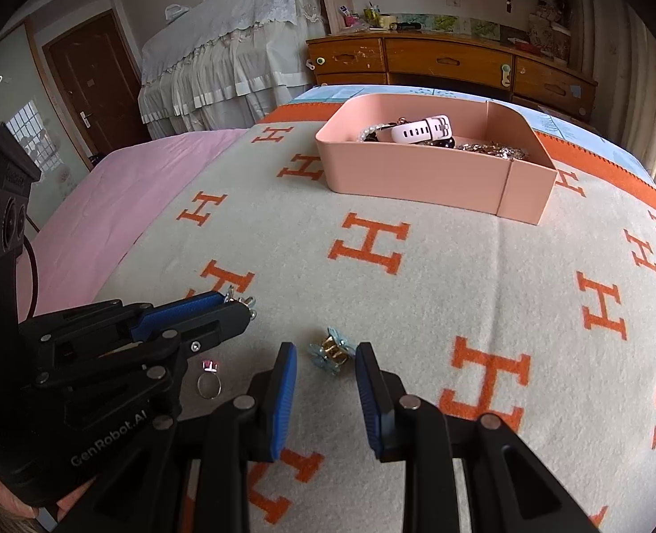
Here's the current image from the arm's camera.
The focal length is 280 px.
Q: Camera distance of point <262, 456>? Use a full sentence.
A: The estimated depth of point <262, 456> from the camera is 6.2 centimeters.
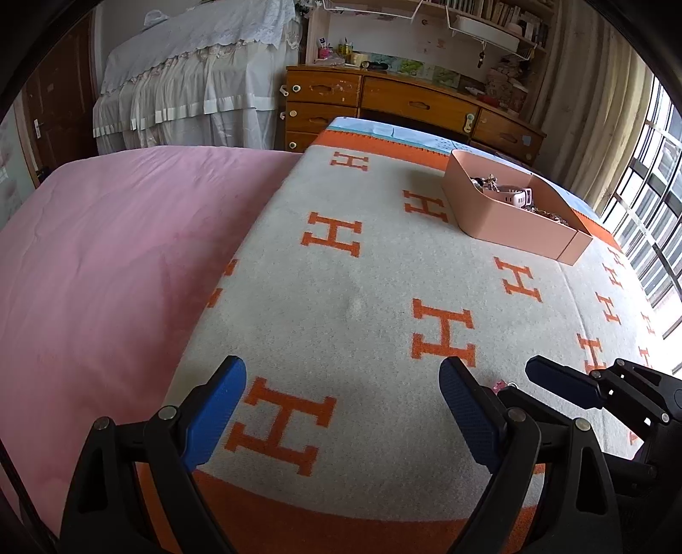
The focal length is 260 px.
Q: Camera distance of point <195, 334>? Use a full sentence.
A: The estimated depth of point <195, 334> from the camera is 14.5 centimeters.
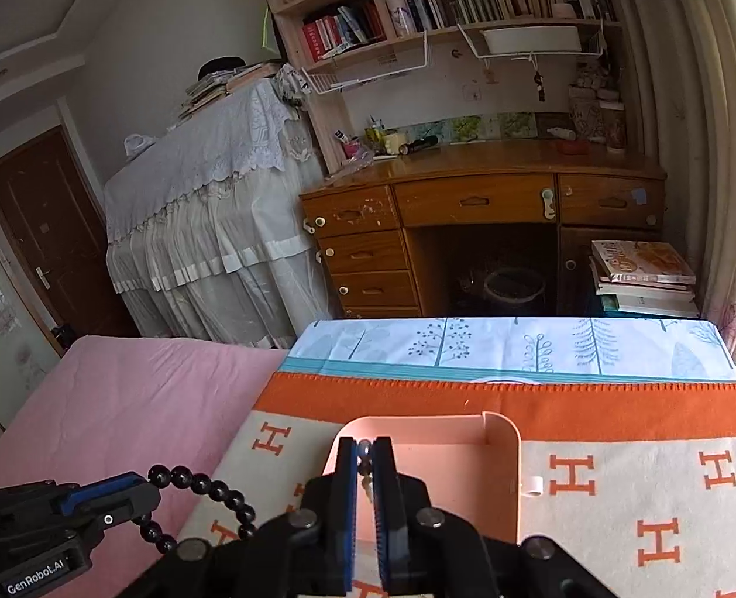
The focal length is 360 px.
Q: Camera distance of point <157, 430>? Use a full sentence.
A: The estimated depth of point <157, 430> from the camera is 67.3 centimeters.
